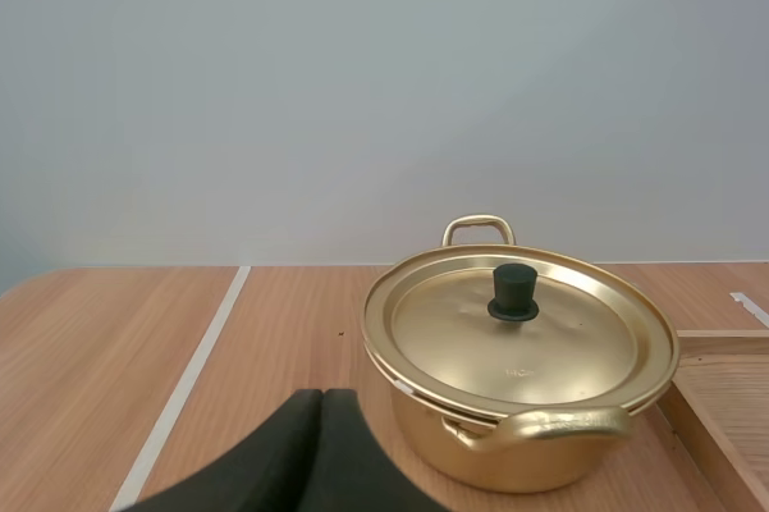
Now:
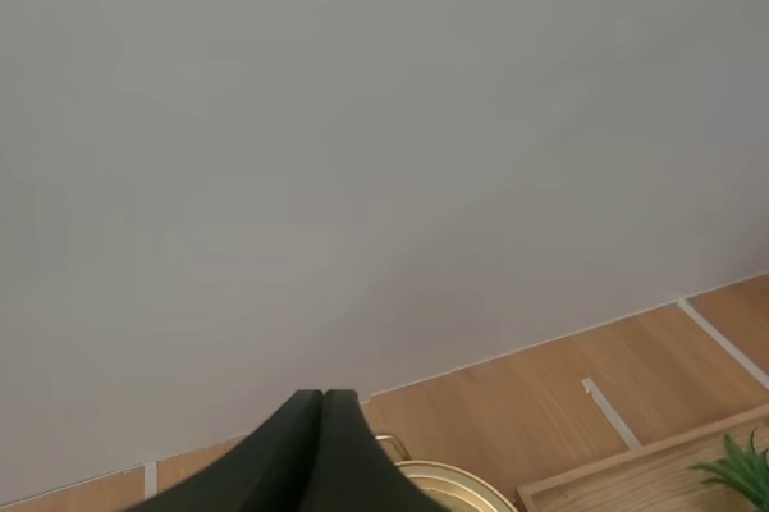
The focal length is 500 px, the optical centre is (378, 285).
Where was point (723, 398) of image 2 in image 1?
out of view
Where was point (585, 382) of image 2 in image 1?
[735, 294]
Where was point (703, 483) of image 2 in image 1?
out of view
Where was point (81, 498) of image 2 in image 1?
[176, 276]
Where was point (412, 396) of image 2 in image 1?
hidden
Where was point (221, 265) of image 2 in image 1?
[380, 7]
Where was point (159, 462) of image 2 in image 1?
[253, 267]
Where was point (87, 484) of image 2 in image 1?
[185, 269]
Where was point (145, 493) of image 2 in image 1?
[233, 282]
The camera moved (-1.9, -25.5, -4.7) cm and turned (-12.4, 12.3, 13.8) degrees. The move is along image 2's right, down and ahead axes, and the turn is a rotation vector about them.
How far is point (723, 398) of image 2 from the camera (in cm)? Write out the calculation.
In image 1: out of view, so can't triangulate
Depth by eye ≈ 48.9 cm
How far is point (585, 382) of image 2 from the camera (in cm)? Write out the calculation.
In image 1: (735, 294)
Lens distortion: small
Without the rotation = (735, 294) rotated by (12.4, -12.3, -13.8) degrees = (583, 123)
Parallax in y = 123 - 382 = -259 px
Pixels from centre = 123 - 285 = -162 px
Depth = (focal length * move down - pixels from centre * move ahead) / parallax = (500 * (-25.5) - (-162) * (-4.7)) / (-259) = (-12750 - 761.4) / (-259) = -13511.4 / (-259) = 52.2 cm
